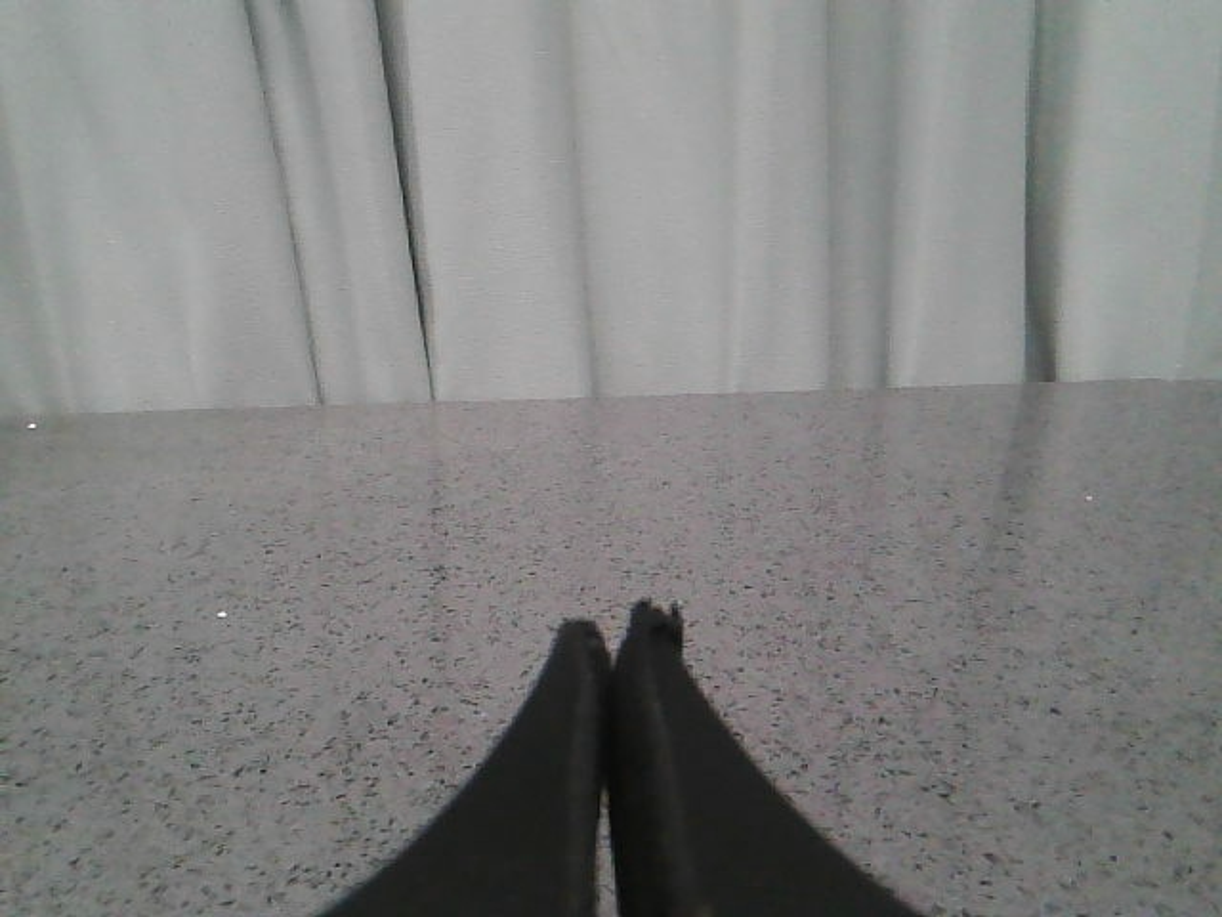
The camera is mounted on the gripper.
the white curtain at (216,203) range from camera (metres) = 0.576
